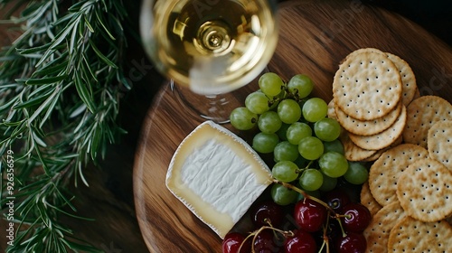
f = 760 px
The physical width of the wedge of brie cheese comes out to 2.7in.
